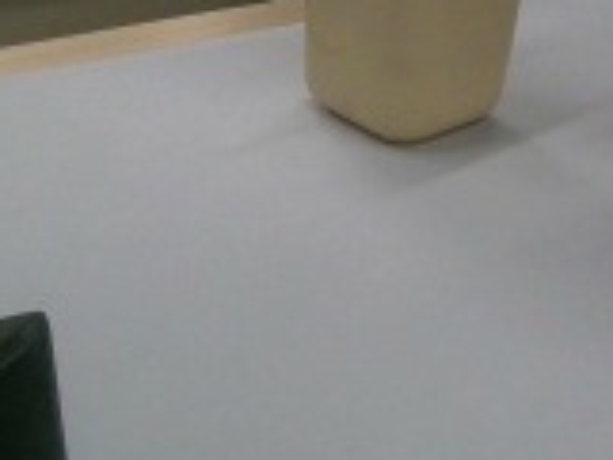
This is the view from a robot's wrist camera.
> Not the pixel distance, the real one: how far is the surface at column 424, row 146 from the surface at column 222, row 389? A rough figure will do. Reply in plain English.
The distance separating the surface at column 424, row 146 and the surface at column 222, row 389 is roughly 19 centimeters.
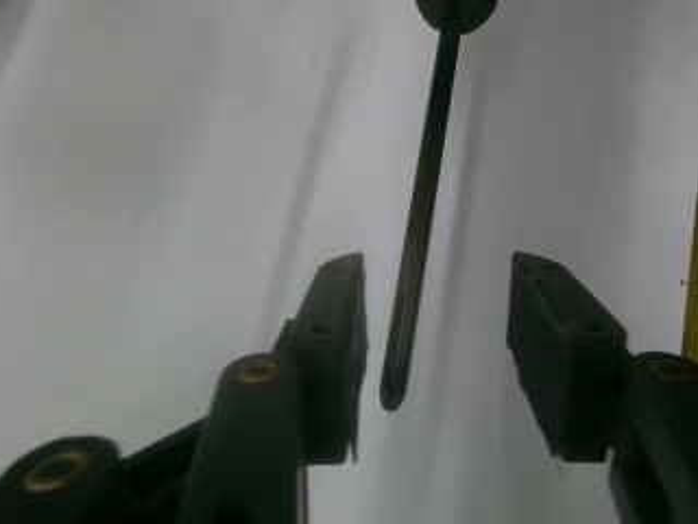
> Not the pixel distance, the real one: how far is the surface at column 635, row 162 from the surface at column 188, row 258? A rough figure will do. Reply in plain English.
The distance separating the surface at column 635, row 162 and the surface at column 188, row 258 is roughly 19 centimeters.
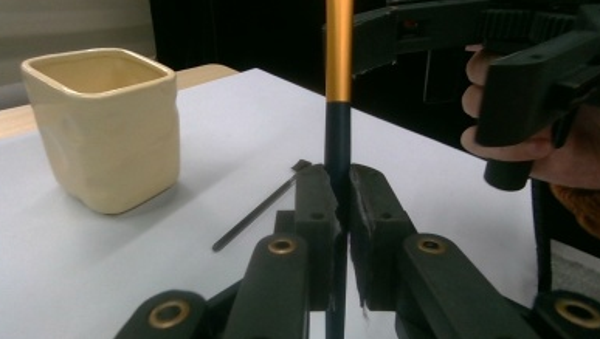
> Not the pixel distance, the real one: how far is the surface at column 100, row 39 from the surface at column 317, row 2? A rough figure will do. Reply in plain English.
The distance separating the surface at column 100, row 39 and the surface at column 317, row 2 is roughly 102 centimeters.
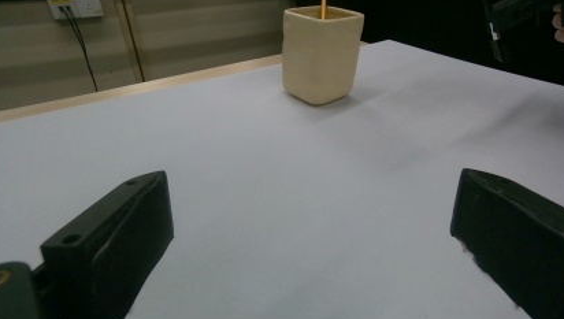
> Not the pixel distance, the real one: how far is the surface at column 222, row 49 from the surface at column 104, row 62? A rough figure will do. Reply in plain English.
The distance separating the surface at column 222, row 49 and the surface at column 104, row 62 is roughly 59 centimeters.
